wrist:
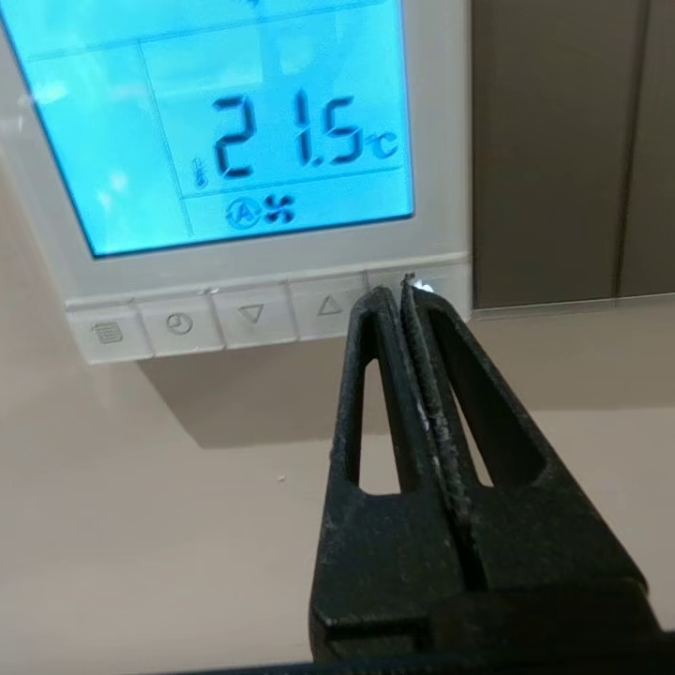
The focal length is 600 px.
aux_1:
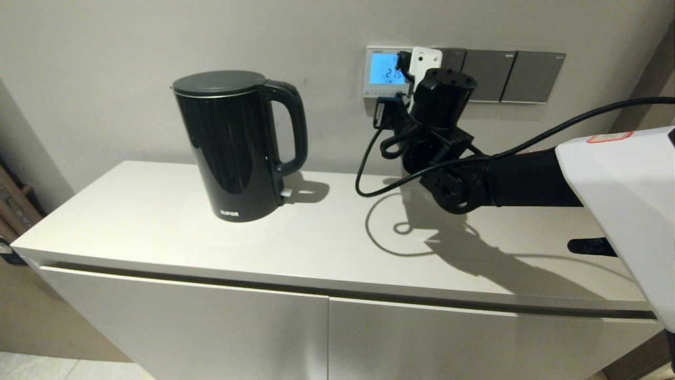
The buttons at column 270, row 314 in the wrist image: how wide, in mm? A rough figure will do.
16 mm

